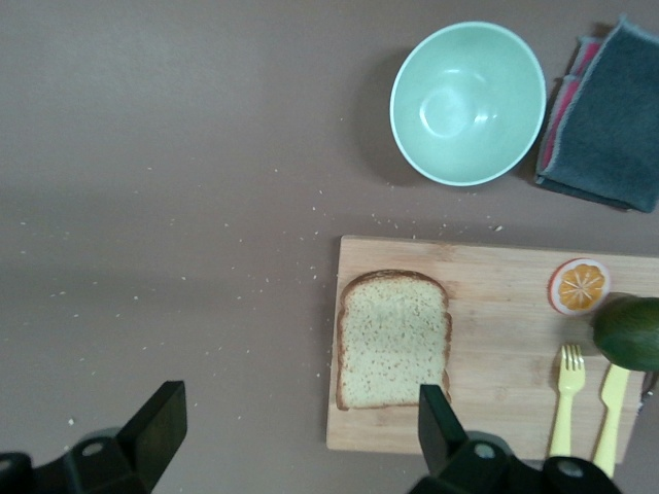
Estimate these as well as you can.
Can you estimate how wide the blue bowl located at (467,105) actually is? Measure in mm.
roughly 118 millimeters
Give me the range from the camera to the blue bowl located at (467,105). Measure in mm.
That's 343 millimeters.
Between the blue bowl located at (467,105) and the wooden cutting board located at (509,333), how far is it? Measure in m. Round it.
About 0.22 meters.
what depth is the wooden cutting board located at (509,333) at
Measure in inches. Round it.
I'd say 16 inches.
